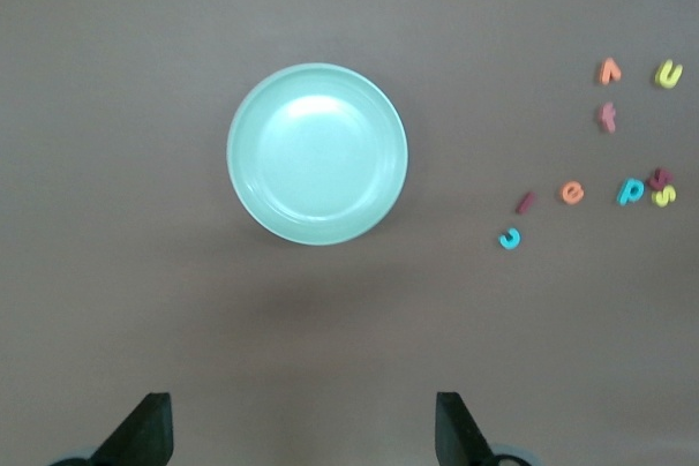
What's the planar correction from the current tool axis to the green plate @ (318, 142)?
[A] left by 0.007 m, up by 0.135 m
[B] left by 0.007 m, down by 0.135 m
A
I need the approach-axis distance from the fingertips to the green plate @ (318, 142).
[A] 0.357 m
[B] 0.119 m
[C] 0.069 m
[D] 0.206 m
A
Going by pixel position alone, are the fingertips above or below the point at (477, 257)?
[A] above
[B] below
B
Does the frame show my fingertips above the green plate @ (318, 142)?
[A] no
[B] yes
A
